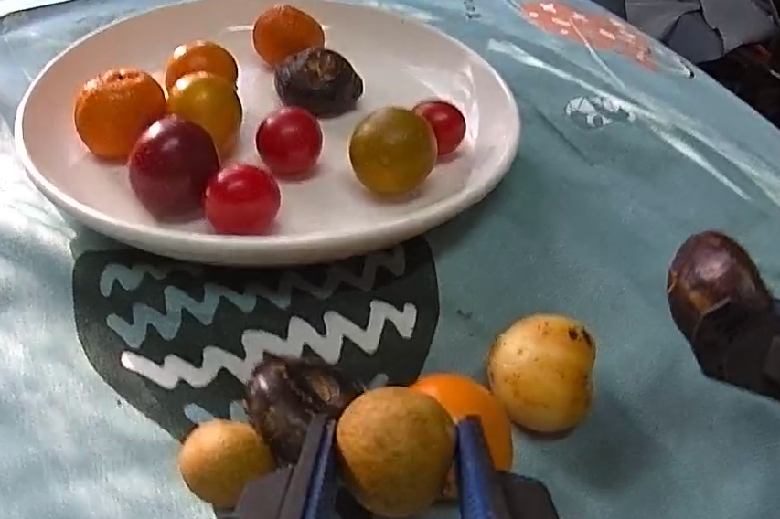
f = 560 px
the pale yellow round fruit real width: 0.035 m
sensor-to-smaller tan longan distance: 0.144 m
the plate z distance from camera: 0.304 m
